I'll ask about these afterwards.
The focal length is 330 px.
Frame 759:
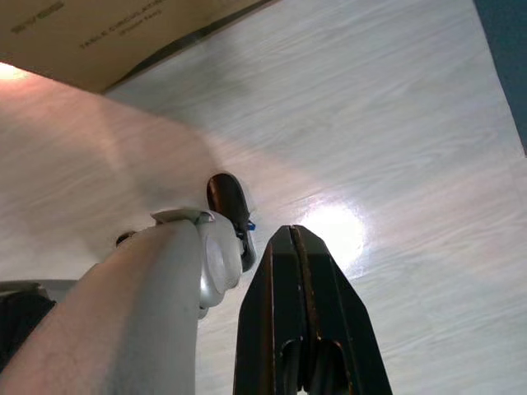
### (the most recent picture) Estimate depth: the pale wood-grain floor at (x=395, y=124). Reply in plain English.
The pale wood-grain floor at (x=395, y=124) is at a depth of 59.2 cm.

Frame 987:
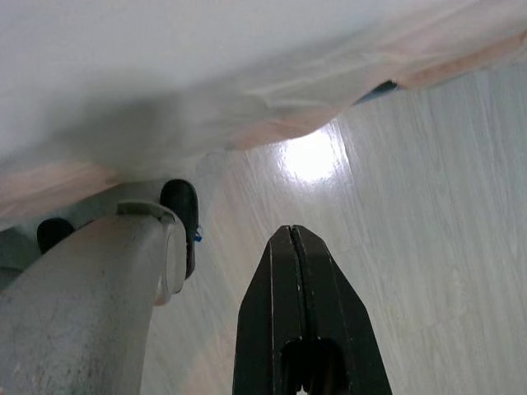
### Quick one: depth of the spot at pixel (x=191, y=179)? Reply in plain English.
In this image, the depth of the spot at pixel (x=191, y=179) is roughly 63.6 cm.

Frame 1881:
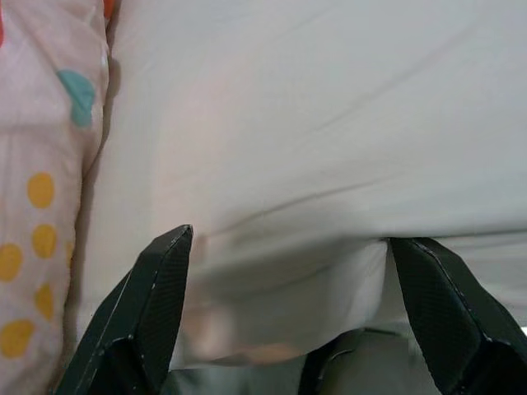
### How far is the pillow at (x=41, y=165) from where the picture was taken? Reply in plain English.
From the viewpoint of this photo, the pillow at (x=41, y=165) is 17.0 cm away.

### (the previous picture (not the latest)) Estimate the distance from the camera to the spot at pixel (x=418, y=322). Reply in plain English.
Measured from the camera, the spot at pixel (x=418, y=322) is 74.8 cm away.

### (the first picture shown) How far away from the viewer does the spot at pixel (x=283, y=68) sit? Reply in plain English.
The spot at pixel (x=283, y=68) sits 59.1 cm from the camera.

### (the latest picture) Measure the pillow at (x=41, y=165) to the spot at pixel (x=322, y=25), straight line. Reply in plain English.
The vector from the pillow at (x=41, y=165) to the spot at pixel (x=322, y=25) has a length of 15.2 cm.

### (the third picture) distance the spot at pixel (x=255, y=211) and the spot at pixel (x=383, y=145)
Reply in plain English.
Measured point to point, the spot at pixel (x=255, y=211) and the spot at pixel (x=383, y=145) are 4.7 cm apart.

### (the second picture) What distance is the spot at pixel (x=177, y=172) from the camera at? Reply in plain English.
The depth of the spot at pixel (x=177, y=172) is 63.1 cm.

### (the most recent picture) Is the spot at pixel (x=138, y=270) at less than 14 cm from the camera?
yes

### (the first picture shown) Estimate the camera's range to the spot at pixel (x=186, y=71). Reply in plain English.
The spot at pixel (x=186, y=71) lies at roughly 60.3 cm from the camera.

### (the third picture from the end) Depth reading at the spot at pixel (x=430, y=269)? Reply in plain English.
The camera sees the spot at pixel (x=430, y=269) at a depth of 61.6 cm.

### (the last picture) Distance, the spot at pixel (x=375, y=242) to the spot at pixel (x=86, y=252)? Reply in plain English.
As the crow flies, the spot at pixel (x=375, y=242) to the spot at pixel (x=86, y=252) is 15.6 cm.

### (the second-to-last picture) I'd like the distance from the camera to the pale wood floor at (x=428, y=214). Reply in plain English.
The depth of the pale wood floor at (x=428, y=214) is 69.6 cm.

